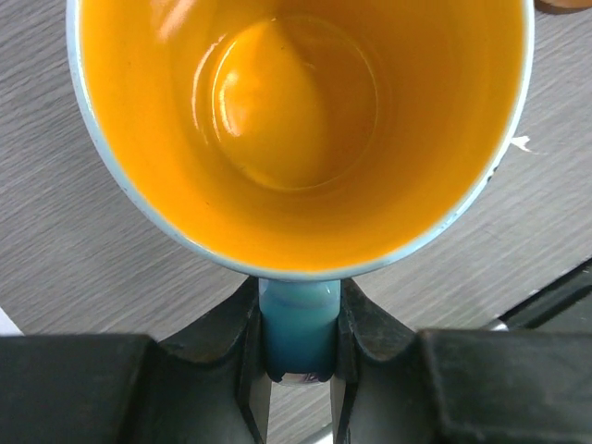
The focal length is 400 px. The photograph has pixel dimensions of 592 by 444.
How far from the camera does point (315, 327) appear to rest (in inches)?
4.03

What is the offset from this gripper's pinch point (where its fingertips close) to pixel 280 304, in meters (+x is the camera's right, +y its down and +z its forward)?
(-0.006, 0.002, -0.048)

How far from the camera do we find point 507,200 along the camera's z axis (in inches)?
10.07

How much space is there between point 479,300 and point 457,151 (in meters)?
0.209

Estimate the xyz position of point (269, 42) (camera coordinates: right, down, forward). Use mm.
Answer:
(-9, -65, 145)

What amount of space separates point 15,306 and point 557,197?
0.345m

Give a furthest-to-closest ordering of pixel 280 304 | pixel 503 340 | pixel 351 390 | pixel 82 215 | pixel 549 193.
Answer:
pixel 549 193 → pixel 82 215 → pixel 280 304 → pixel 351 390 → pixel 503 340

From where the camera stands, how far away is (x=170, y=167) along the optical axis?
9.8 cm

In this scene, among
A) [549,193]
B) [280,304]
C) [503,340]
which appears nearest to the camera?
[503,340]

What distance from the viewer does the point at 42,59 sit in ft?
0.703

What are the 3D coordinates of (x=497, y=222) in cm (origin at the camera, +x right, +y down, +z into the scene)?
(13.2, 0.0, 25.8)

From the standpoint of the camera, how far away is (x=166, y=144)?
0.104 metres

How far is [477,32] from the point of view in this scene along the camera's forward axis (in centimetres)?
8.7

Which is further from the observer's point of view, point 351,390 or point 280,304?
point 280,304

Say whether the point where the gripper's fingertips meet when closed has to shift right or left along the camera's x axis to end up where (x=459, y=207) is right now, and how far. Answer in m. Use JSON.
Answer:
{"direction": "right", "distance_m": 0.030}

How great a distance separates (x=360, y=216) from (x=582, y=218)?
9.33 inches

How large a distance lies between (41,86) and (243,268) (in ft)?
0.674

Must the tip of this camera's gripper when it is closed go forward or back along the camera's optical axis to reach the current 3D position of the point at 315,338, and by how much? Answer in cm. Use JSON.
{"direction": "back", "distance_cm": 4.6}

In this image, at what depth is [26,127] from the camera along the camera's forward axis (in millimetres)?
219

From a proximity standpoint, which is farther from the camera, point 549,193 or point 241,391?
point 549,193

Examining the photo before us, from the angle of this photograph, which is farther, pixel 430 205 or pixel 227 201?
pixel 227 201

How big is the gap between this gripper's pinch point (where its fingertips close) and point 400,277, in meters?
0.128

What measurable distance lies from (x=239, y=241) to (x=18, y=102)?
200mm

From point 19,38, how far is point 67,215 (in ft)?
0.313

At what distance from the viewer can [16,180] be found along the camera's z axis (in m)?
0.223

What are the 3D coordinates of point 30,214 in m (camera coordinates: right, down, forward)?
(-0.149, -0.004, 0.228)

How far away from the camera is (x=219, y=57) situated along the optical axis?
0.142m
